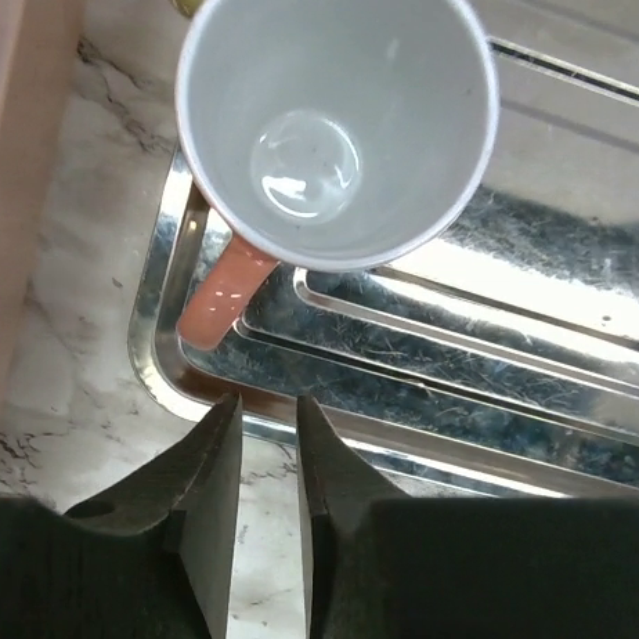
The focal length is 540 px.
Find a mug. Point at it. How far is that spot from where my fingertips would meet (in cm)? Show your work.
Where the fingertips would meet: at (269, 407), depth ≈ 14.9 cm
Mug: at (339, 118), depth ≈ 21.6 cm
Forward = object depth − fingertip depth = 21.6 − 14.9 = 6.7 cm
Right of the fingertips ≈ 2.5 cm
Down from the fingertips ≈ -10.7 cm
Total distance = √(forward² + right² + down²) = √(6.7² + 2.5² + (-10.7)²) = 12.9 cm
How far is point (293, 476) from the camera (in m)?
0.256
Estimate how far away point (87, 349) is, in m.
0.240
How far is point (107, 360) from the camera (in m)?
0.242
